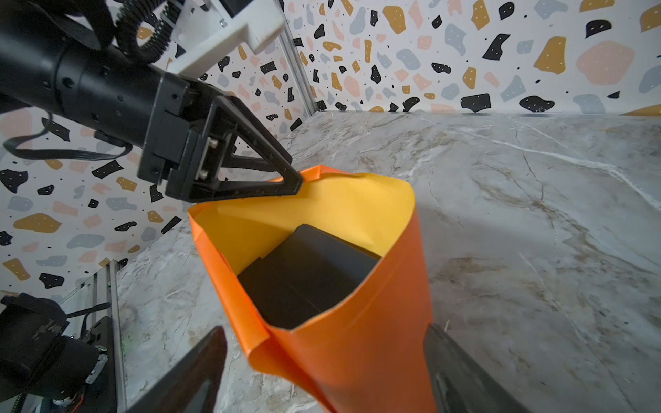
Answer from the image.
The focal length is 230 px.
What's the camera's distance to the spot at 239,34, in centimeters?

15.0 cm

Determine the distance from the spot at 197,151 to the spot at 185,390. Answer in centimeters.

11.4 cm

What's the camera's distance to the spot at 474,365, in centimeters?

7.2 cm

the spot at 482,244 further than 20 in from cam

no

